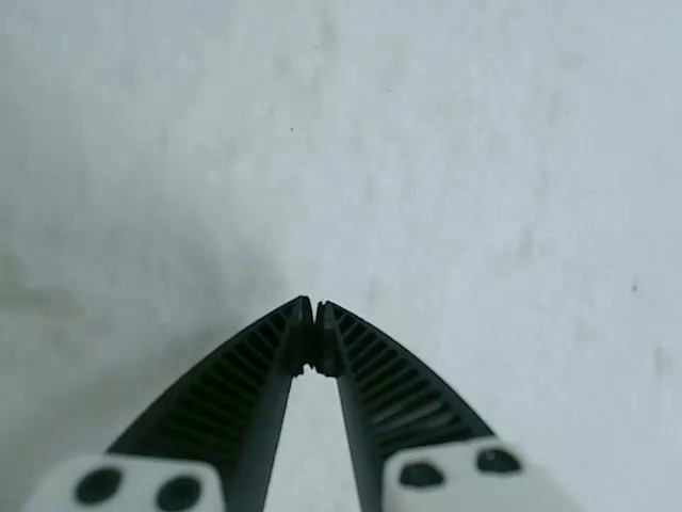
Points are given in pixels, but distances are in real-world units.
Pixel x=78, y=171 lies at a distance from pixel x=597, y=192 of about 7.9 inches.
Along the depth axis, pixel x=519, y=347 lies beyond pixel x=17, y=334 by 2.8 inches.
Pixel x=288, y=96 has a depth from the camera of 6.2 inches.
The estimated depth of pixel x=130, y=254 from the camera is 5.5 inches.
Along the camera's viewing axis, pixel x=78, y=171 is 5.3 inches out.
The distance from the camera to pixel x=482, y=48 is 7.3 inches.
